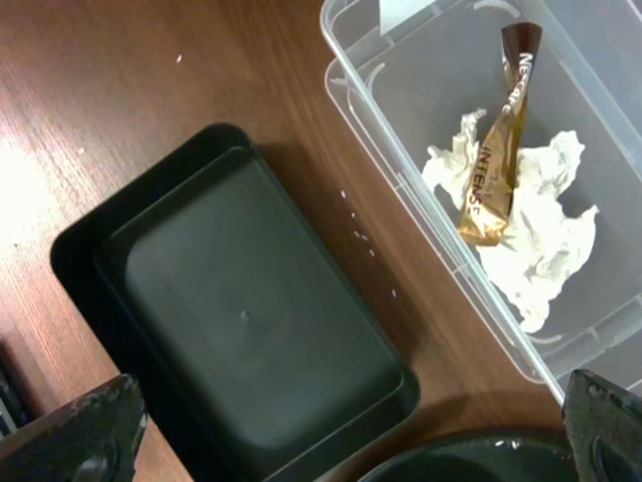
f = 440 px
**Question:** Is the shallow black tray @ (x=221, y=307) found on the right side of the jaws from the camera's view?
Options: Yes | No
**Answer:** No

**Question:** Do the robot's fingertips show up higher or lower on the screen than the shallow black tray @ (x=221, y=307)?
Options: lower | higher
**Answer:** lower

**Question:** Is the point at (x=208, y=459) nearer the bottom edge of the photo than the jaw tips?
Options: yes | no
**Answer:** yes

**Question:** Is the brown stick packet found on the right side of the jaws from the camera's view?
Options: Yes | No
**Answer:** Yes

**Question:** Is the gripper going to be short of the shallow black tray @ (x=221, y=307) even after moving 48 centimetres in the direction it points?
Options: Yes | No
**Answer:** No

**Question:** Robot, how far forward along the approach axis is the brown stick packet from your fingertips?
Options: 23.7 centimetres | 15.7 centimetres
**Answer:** 23.7 centimetres

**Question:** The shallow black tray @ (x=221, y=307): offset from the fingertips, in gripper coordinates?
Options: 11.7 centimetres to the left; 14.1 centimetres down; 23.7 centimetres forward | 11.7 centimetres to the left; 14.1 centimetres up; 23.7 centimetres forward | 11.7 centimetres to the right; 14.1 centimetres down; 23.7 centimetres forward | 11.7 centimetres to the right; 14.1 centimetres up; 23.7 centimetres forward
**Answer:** 11.7 centimetres to the left; 14.1 centimetres down; 23.7 centimetres forward

